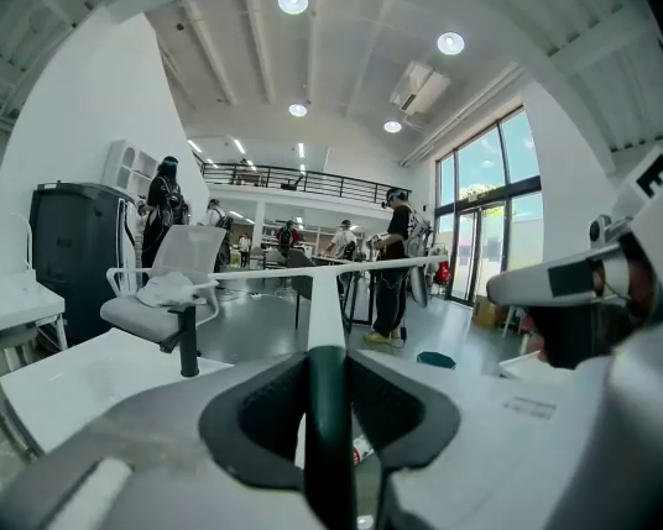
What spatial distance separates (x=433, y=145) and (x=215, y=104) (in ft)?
23.072

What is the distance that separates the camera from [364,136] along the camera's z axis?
18.121 ft

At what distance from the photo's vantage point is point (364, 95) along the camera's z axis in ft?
13.596

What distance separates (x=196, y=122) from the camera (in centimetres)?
453.3

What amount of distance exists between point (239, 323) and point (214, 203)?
7.432 ft

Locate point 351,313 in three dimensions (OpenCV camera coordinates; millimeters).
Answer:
(211, 495, 1883)

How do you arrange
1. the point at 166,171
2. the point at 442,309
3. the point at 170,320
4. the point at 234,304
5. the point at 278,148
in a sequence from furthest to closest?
the point at 278,148 > the point at 442,309 > the point at 234,304 > the point at 166,171 > the point at 170,320

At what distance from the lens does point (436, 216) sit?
4999 millimetres

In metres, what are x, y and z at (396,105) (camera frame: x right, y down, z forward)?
(1.969, -4.615, 4.258)

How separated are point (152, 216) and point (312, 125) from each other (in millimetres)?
5846

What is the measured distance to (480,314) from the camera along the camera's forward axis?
2.615 m

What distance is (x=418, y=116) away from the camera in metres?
4.152

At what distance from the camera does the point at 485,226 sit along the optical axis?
3507 mm

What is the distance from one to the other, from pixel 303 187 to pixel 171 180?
4753 millimetres

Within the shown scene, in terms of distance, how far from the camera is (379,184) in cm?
581.6

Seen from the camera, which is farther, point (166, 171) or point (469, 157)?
point (469, 157)

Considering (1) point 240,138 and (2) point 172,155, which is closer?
(2) point 172,155
